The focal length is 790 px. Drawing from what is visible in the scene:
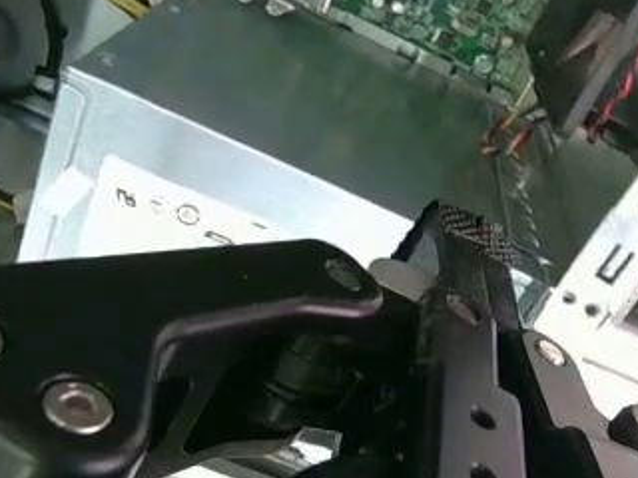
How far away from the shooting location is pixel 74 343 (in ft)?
0.271

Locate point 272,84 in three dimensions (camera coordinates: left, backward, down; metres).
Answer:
(0.014, -0.257, -0.048)

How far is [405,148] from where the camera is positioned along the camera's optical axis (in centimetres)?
26.0

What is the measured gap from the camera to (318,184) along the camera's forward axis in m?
0.216

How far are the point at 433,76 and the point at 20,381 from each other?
0.934ft

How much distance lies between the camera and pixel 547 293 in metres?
0.212

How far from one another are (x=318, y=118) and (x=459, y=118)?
82 millimetres

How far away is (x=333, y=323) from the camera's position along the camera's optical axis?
10.7 cm

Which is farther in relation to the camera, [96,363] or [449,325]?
[449,325]

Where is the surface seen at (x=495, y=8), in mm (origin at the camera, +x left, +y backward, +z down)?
(-73, -324, -94)

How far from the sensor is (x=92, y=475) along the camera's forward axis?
70 millimetres

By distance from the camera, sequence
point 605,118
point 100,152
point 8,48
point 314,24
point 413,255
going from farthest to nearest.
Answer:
point 8,48 > point 314,24 > point 100,152 > point 605,118 > point 413,255

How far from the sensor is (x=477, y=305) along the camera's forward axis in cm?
12.7

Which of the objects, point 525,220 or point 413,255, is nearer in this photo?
point 413,255

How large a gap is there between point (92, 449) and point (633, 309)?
1.097 ft

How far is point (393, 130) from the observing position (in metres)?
0.268

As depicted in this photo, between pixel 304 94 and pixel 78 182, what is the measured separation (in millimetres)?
77

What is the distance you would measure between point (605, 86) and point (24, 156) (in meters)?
0.259

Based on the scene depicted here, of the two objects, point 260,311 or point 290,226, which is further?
point 290,226

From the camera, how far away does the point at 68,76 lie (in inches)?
8.34

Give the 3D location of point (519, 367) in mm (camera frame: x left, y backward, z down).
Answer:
(-32, -121, 20)

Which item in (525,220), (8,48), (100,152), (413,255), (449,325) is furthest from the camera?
(8,48)

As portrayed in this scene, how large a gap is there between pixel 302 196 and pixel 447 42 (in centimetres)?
14.7
